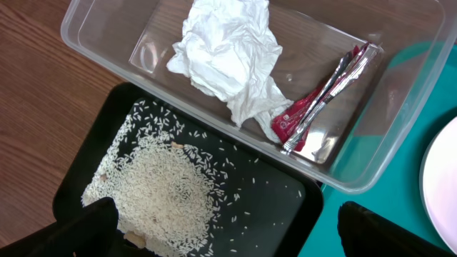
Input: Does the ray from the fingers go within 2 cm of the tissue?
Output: Nope.
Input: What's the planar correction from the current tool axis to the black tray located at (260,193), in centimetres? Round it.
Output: Move the gripper 4 cm right and 12 cm down.
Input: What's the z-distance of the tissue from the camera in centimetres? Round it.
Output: Roughly 27 cm.
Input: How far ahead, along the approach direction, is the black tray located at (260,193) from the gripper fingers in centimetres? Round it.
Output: 15 cm forward.
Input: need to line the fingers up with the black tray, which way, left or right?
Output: From what I can see, right.
